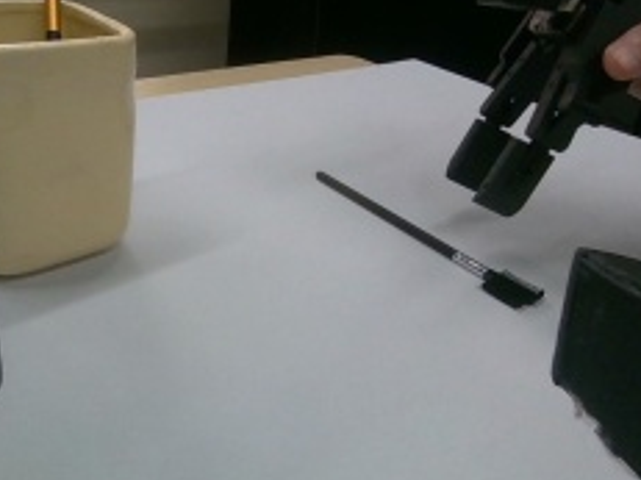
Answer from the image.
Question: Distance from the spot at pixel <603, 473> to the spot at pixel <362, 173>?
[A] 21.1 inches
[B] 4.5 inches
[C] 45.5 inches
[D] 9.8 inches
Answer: [D] 9.8 inches

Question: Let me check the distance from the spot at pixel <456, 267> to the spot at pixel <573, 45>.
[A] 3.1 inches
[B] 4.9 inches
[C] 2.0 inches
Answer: [B] 4.9 inches

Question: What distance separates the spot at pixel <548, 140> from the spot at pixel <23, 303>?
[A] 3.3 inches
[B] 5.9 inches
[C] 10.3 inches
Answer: [C] 10.3 inches

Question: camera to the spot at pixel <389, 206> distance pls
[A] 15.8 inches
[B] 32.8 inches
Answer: [A] 15.8 inches

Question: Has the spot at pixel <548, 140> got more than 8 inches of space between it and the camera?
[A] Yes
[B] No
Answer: [A] Yes

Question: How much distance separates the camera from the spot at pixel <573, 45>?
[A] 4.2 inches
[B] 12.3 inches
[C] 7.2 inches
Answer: [B] 12.3 inches

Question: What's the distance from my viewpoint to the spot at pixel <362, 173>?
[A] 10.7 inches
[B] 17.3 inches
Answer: [B] 17.3 inches

